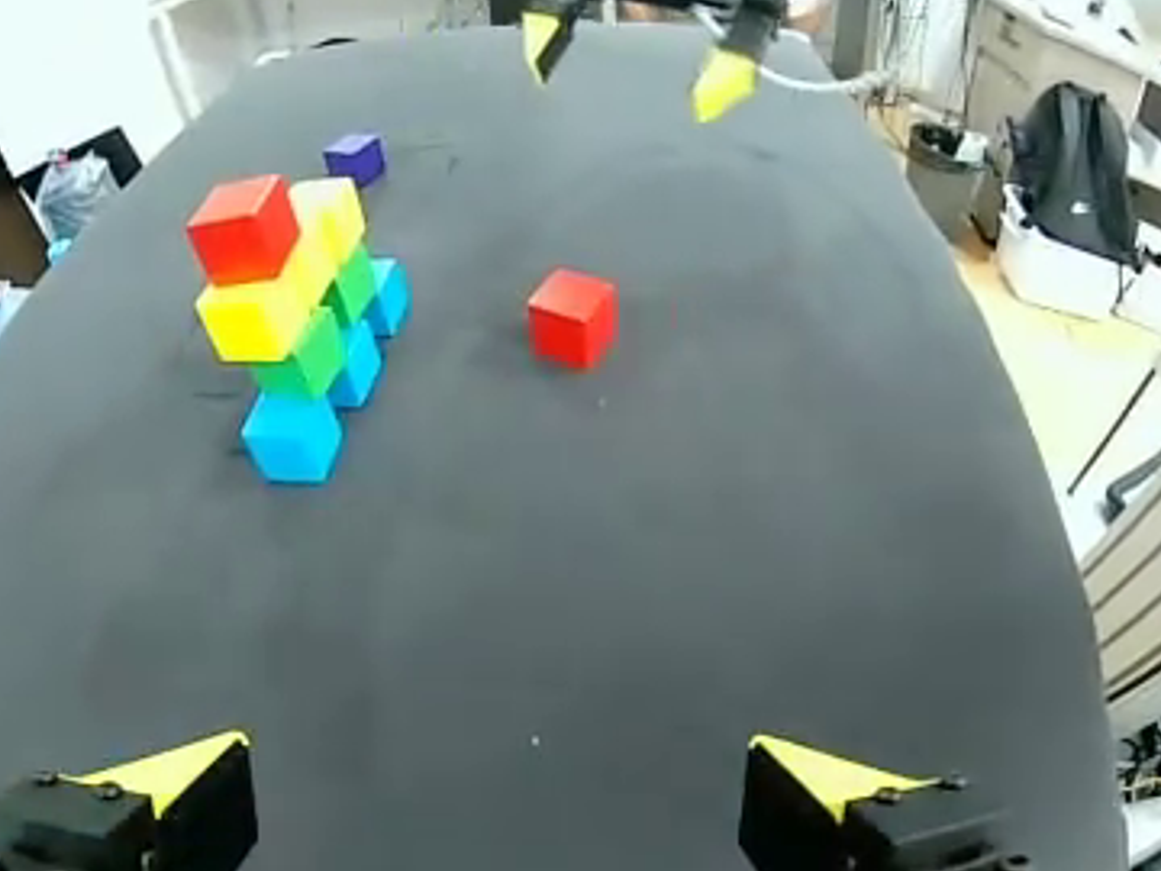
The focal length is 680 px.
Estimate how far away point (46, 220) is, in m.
1.656
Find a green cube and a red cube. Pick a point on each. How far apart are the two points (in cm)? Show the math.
Green cube: pixel (311, 369), depth ≈ 26.9 cm
Red cube: pixel (575, 304), depth ≈ 29.8 cm
Offset in the image plane ≈ 11.7 cm
Depth offset = 29.8 − 26.9 = 2.9 cm
Total distance = √(offset in the image plane² + depth offset²) = √(11.7² + 2.9²) = 12.1 cm
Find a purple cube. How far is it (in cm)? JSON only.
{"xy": [353, 159], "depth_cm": 43.0}
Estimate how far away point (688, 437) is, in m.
0.285
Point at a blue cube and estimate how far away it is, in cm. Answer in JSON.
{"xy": [288, 433], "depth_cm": 27.1}
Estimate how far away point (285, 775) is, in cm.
21.7
